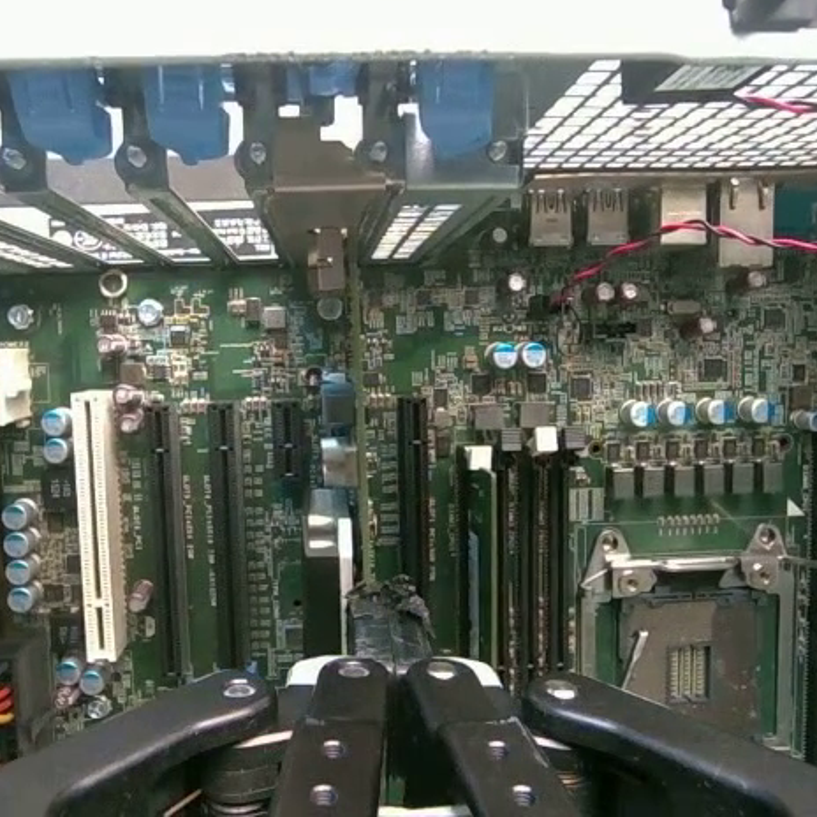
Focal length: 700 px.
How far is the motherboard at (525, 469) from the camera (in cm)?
23.7
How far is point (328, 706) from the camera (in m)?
0.095
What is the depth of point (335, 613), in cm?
16.3
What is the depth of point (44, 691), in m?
0.220
